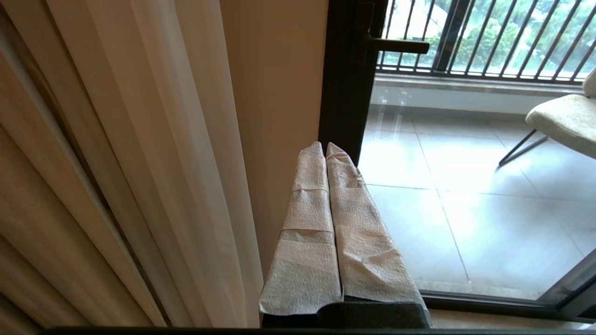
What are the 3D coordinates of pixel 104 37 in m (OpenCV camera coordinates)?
(-0.234, -0.171, 0.360)

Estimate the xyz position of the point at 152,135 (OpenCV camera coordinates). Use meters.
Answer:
(-0.218, -0.065, 0.450)

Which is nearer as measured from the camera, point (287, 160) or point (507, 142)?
point (287, 160)

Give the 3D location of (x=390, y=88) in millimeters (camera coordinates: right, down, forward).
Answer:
(626, -611, 2049)

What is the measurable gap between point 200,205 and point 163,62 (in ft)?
0.869

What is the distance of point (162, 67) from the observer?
0.386 metres

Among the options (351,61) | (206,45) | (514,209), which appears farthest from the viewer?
(514,209)

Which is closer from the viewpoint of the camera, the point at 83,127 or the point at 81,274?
the point at 83,127

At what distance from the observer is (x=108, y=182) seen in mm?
507

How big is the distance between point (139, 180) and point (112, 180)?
0.041 metres

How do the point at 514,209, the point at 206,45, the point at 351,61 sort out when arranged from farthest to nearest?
1. the point at 514,209
2. the point at 351,61
3. the point at 206,45

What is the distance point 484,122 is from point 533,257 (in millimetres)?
1034

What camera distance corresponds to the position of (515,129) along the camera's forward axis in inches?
80.76

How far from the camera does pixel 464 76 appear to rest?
202.0 centimetres

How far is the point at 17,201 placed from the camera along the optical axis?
1.610 ft

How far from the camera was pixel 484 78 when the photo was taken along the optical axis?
200.3 centimetres

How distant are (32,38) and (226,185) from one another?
0.335 m

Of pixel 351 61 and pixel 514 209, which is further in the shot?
pixel 514 209

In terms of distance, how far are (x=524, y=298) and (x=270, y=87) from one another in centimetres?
132.8

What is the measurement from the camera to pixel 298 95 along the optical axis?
55.2cm

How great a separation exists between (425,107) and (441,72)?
25.0 cm

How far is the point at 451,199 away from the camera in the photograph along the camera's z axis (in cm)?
164.2

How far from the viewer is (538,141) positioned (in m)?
1.944
